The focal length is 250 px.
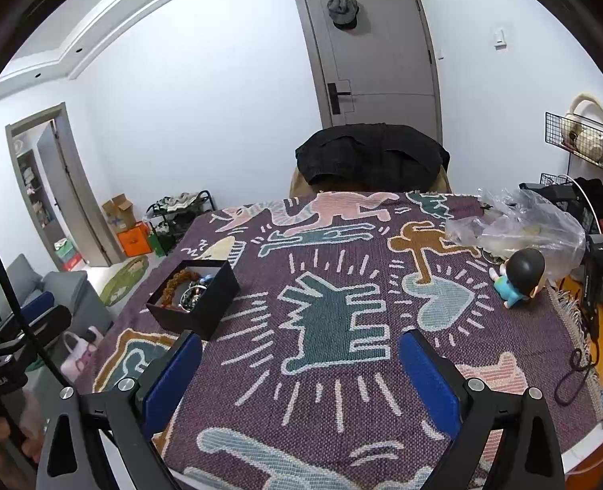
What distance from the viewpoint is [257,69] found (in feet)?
4.597

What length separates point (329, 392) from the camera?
223mm

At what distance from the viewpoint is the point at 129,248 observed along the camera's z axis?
88.63 inches

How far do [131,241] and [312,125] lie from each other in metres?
2.156

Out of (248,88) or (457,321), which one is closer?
(457,321)

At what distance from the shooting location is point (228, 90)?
1502 millimetres

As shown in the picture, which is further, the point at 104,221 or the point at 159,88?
the point at 104,221

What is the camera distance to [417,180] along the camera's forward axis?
63.9 centimetres

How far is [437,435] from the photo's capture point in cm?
15.3

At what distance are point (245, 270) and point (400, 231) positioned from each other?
0.304m

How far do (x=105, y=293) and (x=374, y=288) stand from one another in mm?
2543

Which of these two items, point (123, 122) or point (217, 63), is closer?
point (217, 63)

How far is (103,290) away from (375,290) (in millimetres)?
2640

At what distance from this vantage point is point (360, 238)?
0.454 m

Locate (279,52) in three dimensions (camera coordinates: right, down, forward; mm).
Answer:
(-149, -1344, 1319)

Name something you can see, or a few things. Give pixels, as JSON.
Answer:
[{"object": "box", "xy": [194, 298]}]

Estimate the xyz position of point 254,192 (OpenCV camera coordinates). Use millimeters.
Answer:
(-381, -430, 1944)

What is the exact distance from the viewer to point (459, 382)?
0.202ft
